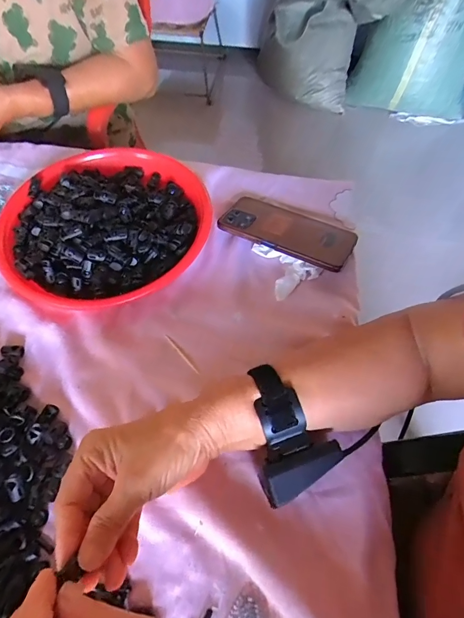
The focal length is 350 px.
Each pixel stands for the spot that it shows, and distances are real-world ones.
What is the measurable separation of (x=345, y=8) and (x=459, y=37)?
1.286 feet

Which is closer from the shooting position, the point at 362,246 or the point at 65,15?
the point at 65,15

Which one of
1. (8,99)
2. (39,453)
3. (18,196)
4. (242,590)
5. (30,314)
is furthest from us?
(8,99)

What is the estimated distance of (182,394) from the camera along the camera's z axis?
13.77 inches

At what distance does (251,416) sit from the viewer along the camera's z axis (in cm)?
28.3

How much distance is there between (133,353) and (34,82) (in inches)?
18.03

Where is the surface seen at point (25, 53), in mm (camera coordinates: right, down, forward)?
(-333, -412, 571)

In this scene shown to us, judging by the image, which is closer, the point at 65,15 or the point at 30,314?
the point at 30,314

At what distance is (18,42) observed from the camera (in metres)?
0.559

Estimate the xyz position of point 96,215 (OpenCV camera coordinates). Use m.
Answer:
(-0.158, -0.108, 0.412)

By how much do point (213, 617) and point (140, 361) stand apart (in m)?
0.219

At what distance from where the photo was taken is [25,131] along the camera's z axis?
2.161ft

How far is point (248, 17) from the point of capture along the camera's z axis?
1.465 meters

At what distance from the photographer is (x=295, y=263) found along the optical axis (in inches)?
16.50

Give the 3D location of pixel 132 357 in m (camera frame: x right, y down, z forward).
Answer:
(-0.103, 0.050, 0.367)

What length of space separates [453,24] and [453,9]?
0.051 metres

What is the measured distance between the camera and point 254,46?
1.615 metres

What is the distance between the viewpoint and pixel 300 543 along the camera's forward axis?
0.956 feet

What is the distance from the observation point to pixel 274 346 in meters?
0.374

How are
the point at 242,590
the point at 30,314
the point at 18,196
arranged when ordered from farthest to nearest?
1. the point at 18,196
2. the point at 30,314
3. the point at 242,590

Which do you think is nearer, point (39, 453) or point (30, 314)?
point (39, 453)

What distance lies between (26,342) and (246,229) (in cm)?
27.9

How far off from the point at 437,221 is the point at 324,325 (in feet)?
4.812
